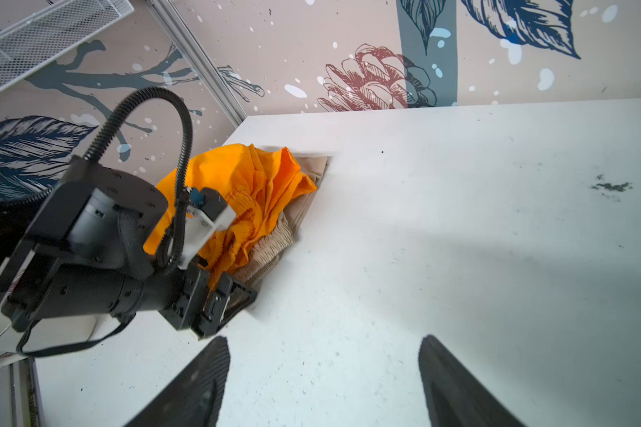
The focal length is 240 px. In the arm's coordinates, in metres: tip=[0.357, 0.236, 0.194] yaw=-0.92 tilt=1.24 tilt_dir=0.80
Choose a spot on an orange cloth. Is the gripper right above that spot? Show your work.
Orange cloth: at (258, 180)
Going straight down, the gripper lands at: (399, 401)
Error right in the image: about -0.153 m
Error up in the image: about 0.268 m
Image right, in the arm's axes = (cos(yaw), sin(yaw)) = (cos(-0.92), sin(-0.92)) = (0.606, -0.796)
Image up, in the arm's axes = (-sin(yaw), cos(yaw)) = (0.796, 0.606)
Move = error right * image right + error up * image up = -0.153 * (0.606, -0.796) + 0.268 * (0.796, 0.606) = (0.121, 0.284) m
New position = tip + move = (0.357, 0.236) + (0.121, 0.284) = (0.478, 0.520) m
Length of the move = sqrt(0.121^2 + 0.284^2) = 0.309 m
Lined up (within 0.02 m)? 0.309 >= 0.02, so no
